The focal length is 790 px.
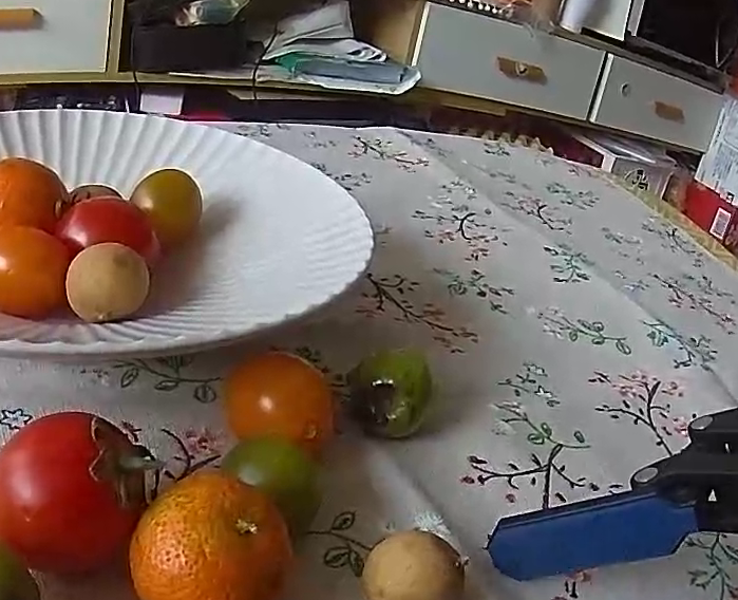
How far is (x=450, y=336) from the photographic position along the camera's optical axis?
0.883ft

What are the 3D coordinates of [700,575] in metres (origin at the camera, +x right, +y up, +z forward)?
(0.094, -0.068, 0.192)

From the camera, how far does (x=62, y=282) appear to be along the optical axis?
0.673 ft

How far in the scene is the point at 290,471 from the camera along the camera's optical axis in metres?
0.163

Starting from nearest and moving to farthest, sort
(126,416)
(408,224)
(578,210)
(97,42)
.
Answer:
(126,416)
(408,224)
(578,210)
(97,42)

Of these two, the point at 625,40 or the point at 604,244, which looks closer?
the point at 604,244

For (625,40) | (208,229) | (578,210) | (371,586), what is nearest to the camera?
(371,586)

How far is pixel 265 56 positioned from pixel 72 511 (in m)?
1.018

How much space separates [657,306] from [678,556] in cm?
15.8

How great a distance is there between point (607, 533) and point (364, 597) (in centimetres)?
5.6

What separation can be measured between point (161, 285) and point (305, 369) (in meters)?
0.065

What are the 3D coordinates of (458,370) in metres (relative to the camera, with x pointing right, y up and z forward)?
(0.028, -0.021, 0.248)

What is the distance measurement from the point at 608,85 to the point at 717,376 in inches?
48.14

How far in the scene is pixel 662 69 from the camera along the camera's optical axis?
1434mm

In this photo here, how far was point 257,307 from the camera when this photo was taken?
20.8 cm

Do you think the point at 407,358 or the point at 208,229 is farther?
the point at 208,229

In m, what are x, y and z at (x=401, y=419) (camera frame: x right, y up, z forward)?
(0.009, -0.030, 0.202)

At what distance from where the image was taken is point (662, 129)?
151.6cm

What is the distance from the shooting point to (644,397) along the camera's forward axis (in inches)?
10.44

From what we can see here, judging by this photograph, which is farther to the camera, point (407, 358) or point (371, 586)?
point (407, 358)

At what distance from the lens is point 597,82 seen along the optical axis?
1.379 m

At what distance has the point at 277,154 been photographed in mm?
284

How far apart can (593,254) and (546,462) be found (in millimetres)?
183
